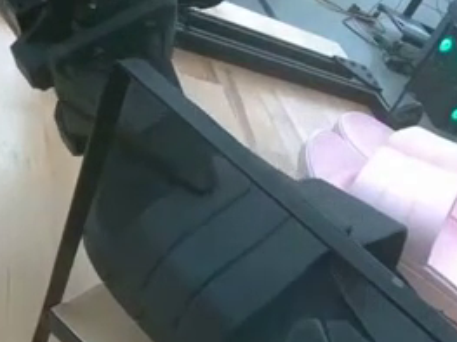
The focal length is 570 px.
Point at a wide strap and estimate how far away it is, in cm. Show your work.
Pixel: (407, 188)
Opposite edges: (355, 180), (443, 222)
Span in the image = √((443 − 355)² + (222 − 180)²) = 98 px
Real span ≈ 6.9 cm
Depth = focal length × real span ÷ span in the image = 570 × 6.9 ÷ 98 = 40.1 cm
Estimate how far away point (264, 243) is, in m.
0.20
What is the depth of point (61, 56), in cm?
22.7
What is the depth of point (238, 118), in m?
0.58
